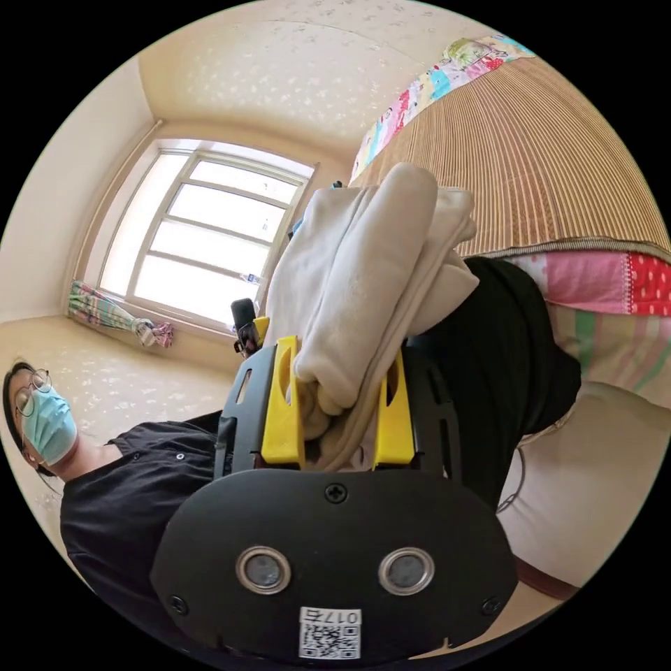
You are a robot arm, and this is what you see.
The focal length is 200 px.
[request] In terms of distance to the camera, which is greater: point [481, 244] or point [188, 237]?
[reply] Point [188, 237]
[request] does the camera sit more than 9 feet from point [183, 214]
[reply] No
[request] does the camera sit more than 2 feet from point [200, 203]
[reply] Yes
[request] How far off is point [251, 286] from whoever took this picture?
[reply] 6.1 feet
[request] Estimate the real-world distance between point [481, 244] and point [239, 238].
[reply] 7.1 feet
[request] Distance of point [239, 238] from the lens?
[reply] 5.8 feet
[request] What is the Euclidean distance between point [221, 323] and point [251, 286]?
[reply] 1.6 feet
